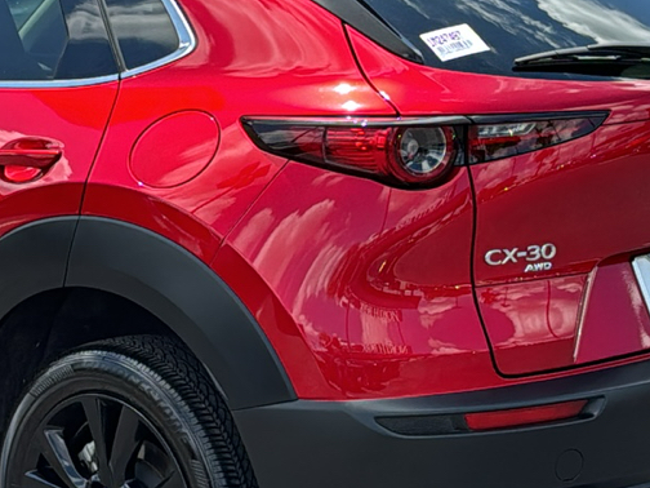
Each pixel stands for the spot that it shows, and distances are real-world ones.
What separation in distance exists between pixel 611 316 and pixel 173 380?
885 mm

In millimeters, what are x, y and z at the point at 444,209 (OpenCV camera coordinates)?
(224, -65, 3683)

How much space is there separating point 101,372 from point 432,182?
821mm

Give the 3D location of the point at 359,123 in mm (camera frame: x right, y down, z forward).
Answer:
(64, -231, 3690)

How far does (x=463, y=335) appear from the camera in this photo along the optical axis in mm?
3709

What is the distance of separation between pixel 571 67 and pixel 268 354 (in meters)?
0.86

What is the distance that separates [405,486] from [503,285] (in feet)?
1.41

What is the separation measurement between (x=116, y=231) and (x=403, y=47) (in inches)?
27.1

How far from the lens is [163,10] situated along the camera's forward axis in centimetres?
410

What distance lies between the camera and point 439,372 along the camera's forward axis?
369 cm

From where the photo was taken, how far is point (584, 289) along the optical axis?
3.86m

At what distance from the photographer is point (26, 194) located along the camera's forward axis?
408cm

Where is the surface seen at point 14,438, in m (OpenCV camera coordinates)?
(-0.68, 0.43, 4.17)

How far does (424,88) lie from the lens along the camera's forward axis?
373cm

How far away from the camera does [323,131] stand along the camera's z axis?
372 cm

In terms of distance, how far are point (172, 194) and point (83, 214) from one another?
0.75 feet

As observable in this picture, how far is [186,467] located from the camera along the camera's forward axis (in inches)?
152

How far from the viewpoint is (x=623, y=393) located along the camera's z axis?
3.82 metres
